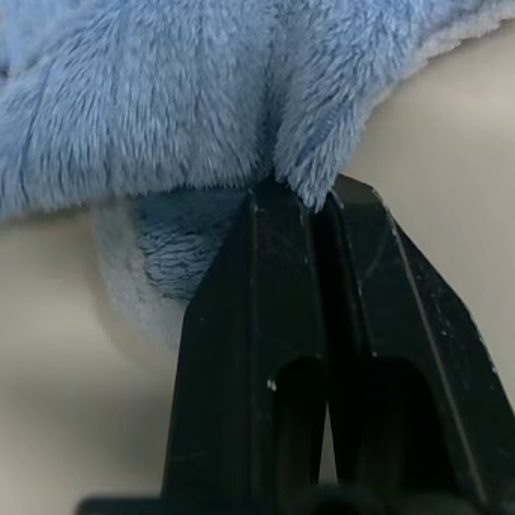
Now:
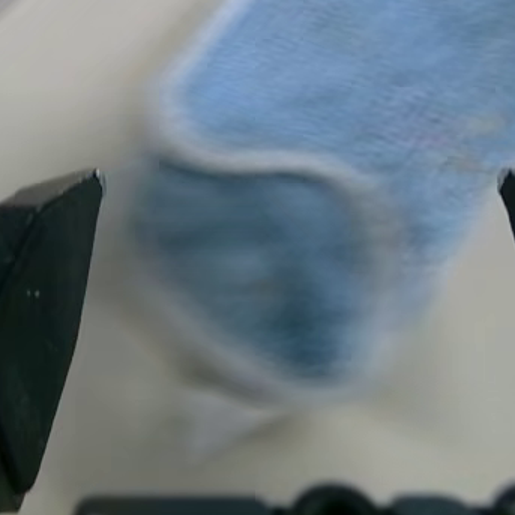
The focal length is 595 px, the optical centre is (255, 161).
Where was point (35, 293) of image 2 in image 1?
on the gripper
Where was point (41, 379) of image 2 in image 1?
on the gripper
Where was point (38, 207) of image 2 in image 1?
on the gripper
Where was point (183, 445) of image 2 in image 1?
out of view
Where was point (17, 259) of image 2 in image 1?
on the gripper
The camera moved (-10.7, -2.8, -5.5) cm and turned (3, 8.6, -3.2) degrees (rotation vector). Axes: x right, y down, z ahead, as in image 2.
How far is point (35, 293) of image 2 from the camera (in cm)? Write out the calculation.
In image 1: it moves with the camera, so can't triangulate
Estimated depth ~ 7.2 cm
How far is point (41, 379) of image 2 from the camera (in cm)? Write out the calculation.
In image 1: it moves with the camera, so can't triangulate
Estimated depth ~ 7.4 cm
